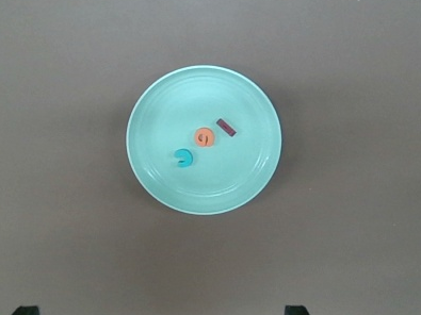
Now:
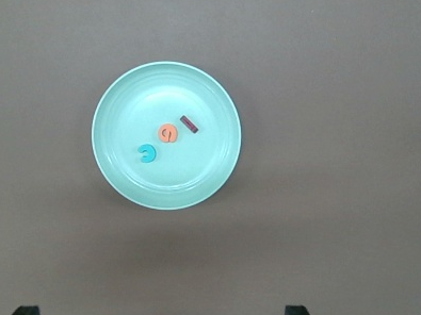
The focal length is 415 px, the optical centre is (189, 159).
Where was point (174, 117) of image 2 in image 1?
[210, 120]
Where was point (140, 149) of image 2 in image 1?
[176, 154]
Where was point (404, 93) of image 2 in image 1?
out of view
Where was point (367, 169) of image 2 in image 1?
[413, 166]
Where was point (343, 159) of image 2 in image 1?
[388, 156]
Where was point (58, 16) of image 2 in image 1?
[83, 18]
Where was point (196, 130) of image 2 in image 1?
[234, 133]
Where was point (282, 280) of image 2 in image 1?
[322, 276]
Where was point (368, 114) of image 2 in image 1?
[416, 109]
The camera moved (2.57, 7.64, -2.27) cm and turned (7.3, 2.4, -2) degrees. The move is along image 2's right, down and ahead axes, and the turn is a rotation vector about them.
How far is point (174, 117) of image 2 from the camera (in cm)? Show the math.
Match in image 1: (210, 120)
Lens distortion: small
Corrected for the turn = (210, 120) rotated by (-7.3, -2.4, 2) degrees = (193, 173)
Shift in y = 173 - 117 = 56 px
Pixels from centre = 173 - 159 = 14 px
Depth = (focal length × move down - pixels from centre × move ahead) / shift = (415 × 7.64 - 14 × (-2.27)) / 56 = (3170.6 - (-31.78)) / 56 = 3202.38 / 56 = 57.2 cm
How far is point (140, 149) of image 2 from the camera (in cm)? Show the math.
Match in image 1: (176, 154)
Lens distortion: small
Corrected for the turn = (176, 154) rotated by (-7.3, -2.4, 2) degrees = (158, 206)
Shift in y = 206 - 149 = 57 px
Pixels from centre = 206 - 159 = 47 px
Depth = (focal length × move down - pixels from centre × move ahead) / shift = (415 × 7.64 - 47 × (-2.27)) / 57 = (3170.6 - (-106.69)) / 57 = 3277.29 / 57 = 57.5 cm
